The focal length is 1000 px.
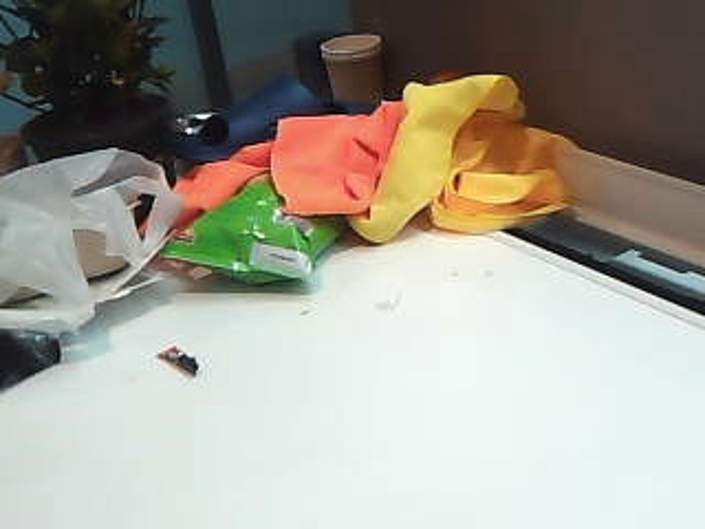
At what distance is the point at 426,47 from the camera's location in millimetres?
1157

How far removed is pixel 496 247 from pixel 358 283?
0.440 feet

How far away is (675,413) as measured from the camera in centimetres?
65.9

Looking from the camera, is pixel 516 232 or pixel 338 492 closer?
pixel 338 492

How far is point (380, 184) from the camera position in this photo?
963 mm

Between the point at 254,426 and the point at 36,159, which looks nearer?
the point at 254,426

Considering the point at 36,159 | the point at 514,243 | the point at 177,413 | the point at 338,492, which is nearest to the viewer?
the point at 338,492

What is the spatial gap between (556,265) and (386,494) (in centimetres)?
32.8

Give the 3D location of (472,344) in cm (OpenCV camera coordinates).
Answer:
(9.4, 6.3, 77.8)

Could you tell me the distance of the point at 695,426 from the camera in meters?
0.64

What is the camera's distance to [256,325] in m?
0.86

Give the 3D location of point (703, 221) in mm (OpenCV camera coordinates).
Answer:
(302, -37, 852)

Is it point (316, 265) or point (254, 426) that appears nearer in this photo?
point (254, 426)

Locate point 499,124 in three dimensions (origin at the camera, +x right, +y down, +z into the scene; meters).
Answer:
(0.148, -0.140, 1.015)

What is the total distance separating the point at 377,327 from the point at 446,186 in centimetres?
21.0

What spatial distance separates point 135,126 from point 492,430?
0.54m

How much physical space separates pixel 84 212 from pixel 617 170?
1.563ft

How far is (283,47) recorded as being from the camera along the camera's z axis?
12.906ft

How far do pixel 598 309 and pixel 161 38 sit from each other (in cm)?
54.4

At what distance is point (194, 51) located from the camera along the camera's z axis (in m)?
3.76

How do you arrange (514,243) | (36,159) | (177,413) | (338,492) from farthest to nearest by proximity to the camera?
1. (36,159)
2. (514,243)
3. (177,413)
4. (338,492)

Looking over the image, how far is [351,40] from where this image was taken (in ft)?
4.17

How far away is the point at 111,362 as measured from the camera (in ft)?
2.76
